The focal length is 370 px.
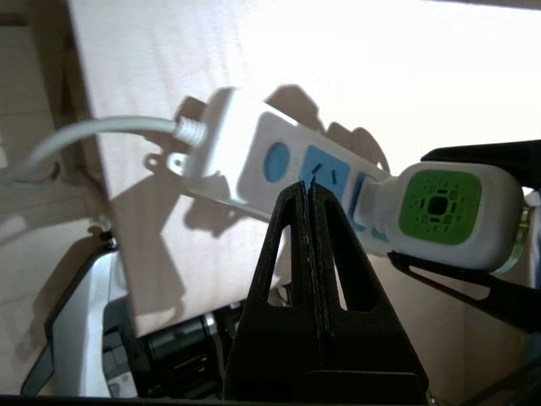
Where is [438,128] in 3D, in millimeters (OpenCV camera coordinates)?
(163, -72, 353)

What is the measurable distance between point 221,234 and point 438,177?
136 millimetres

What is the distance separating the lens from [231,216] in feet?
0.805

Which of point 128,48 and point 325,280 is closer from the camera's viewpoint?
point 325,280

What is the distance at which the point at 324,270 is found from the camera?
89 millimetres

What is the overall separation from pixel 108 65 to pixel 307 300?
6.84 inches

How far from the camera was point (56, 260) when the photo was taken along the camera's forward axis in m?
0.858

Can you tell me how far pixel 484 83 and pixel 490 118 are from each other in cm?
4.0

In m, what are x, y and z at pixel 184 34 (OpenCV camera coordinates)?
(-0.049, -0.098, 0.214)

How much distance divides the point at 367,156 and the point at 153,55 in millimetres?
183

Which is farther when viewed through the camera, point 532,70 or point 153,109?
point 532,70

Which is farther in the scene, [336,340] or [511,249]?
[511,249]

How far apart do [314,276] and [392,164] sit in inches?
10.27

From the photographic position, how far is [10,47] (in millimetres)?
732

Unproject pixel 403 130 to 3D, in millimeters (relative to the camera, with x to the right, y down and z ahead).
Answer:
(119, -64, 326)

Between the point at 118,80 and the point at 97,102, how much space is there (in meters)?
0.016

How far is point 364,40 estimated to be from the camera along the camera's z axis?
288 millimetres

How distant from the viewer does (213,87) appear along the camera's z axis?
0.227 metres

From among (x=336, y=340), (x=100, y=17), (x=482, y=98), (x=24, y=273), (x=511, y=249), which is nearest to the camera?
(x=336, y=340)

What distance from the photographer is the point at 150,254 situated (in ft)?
0.727

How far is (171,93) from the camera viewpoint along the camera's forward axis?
214 mm

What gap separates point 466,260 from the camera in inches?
6.66

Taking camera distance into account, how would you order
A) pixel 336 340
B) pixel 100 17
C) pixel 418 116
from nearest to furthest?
pixel 336 340 < pixel 100 17 < pixel 418 116
